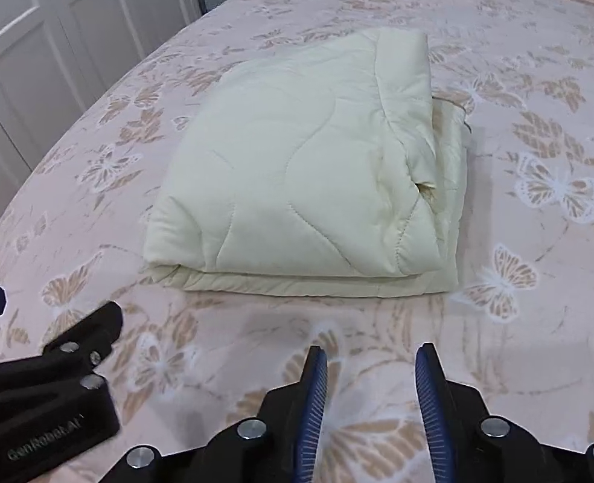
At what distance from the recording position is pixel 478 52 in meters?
0.56

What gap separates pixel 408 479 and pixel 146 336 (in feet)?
0.83

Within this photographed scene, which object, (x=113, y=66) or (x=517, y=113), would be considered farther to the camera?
(x=113, y=66)

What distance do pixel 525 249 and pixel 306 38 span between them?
1.996 ft

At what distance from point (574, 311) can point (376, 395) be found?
0.18 meters

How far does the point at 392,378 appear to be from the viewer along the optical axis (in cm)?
25.6

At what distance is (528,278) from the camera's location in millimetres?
279

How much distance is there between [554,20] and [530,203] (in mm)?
764

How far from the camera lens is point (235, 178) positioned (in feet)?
0.89

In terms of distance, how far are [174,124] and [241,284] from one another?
36.3cm

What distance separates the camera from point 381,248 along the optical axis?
9.42 inches

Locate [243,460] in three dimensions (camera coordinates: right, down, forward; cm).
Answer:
(-1.4, 4.8, 7.2)

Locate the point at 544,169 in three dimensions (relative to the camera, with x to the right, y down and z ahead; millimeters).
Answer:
(278, -89, 357)

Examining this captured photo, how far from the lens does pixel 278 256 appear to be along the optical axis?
26.3 centimetres

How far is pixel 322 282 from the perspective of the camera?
29.3 cm

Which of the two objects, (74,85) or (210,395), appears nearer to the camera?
(210,395)

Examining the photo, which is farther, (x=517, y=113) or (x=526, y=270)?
(x=517, y=113)

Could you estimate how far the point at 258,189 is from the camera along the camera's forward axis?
26.1 centimetres

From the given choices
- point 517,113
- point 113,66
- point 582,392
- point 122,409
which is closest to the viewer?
point 582,392

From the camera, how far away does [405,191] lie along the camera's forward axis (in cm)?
23.3

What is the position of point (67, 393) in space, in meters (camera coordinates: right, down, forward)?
(-0.070, 0.042, 0.089)

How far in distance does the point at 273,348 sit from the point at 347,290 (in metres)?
0.07

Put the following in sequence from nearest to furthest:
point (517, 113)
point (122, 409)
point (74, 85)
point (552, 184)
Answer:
point (122, 409) → point (552, 184) → point (517, 113) → point (74, 85)
